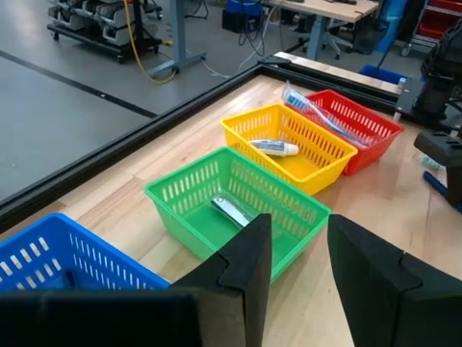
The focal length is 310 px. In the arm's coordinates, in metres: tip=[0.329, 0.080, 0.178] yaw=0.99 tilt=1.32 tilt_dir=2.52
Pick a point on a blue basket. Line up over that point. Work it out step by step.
Blue basket: at (55, 256)
Going straight down, the gripper lands: below the picture
Gap right in the picture ~ -0.175 m
Gap up in the picture ~ 0.098 m
Picture right, in the arm's axes = (cos(yaw), sin(yaw)) = (cos(0.99), sin(0.99)) = (0.549, 0.836)
Picture up, in the arm's axes = (-sin(yaw), cos(yaw)) = (-0.836, 0.549)
Move = gap right * picture right + gap up * picture up = -0.175 * (0.549, 0.836) + 0.098 * (-0.836, 0.549) = (-0.178, -0.092) m
Goal = tip + move = (0.329, 0.080) + (-0.178, -0.092) = (0.151, -0.012) m
Length of the move = sqrt((-0.178)**2 + (-0.092)**2) = 0.200 m
Lined up already (within 0.02 m)? 0.200 >= 0.02, so no
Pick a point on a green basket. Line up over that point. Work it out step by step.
Green basket: at (224, 173)
Going straight down, the gripper lands: below the picture
Gap right in the picture ~ -0.049 m
Gap up in the picture ~ 0.229 m
Picture right, in the arm's axes = (cos(yaw), sin(yaw)) = (cos(0.99), sin(0.99)) = (0.549, 0.836)
Picture up, in the arm's axes = (-sin(yaw), cos(yaw)) = (-0.836, 0.549)
Move = gap right * picture right + gap up * picture up = -0.049 * (0.549, 0.836) + 0.229 * (-0.836, 0.549) = (-0.218, 0.085) m
Goal = tip + move = (0.329, 0.080) + (-0.218, 0.085) = (0.111, 0.165) m
Length of the move = sqrt((-0.218)**2 + 0.085**2) = 0.234 m
Lined up already (within 0.02 m)? 0.234 >= 0.02, so no
